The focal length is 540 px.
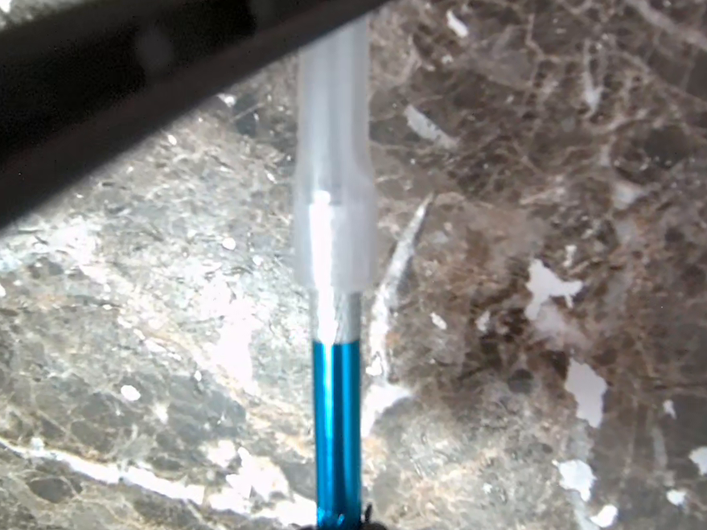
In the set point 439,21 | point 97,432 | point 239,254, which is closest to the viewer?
point 439,21

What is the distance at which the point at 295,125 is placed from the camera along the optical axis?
129 mm

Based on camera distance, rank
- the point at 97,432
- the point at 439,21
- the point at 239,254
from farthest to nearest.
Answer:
the point at 97,432
the point at 239,254
the point at 439,21

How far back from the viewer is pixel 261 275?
139mm

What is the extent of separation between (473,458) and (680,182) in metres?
0.08

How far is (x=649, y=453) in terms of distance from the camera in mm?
129

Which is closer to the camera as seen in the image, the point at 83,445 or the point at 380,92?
the point at 380,92

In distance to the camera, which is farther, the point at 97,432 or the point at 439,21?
the point at 97,432

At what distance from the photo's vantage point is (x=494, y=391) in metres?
0.13

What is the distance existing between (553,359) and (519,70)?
0.203 ft

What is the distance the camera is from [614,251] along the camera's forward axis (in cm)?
12.2

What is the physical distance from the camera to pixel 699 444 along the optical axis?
0.13 meters

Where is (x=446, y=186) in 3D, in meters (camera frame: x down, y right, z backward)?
(-0.017, 0.021, -0.126)

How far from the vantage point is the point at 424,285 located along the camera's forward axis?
0.13 meters

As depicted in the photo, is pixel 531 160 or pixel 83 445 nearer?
pixel 531 160

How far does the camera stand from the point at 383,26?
0.12m

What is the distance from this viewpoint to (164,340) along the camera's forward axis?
0.489 ft

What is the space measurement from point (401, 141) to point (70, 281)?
10.0 centimetres

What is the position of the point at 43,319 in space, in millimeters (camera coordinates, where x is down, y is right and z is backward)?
(15, -91, -156)

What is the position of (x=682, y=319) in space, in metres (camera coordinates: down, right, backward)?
(0.011, 0.072, -0.122)

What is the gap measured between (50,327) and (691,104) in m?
0.17

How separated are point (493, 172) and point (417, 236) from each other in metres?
0.02
